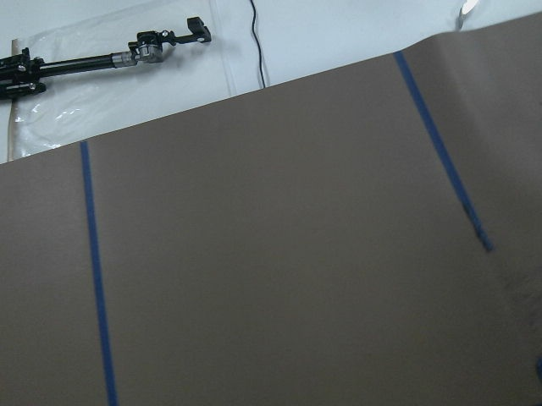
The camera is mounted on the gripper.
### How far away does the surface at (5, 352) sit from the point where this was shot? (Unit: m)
0.430 m

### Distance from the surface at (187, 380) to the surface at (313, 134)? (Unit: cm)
29.5 cm

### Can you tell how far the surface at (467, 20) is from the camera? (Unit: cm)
58.8 cm

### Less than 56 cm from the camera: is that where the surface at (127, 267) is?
yes

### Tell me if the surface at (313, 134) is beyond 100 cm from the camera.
no

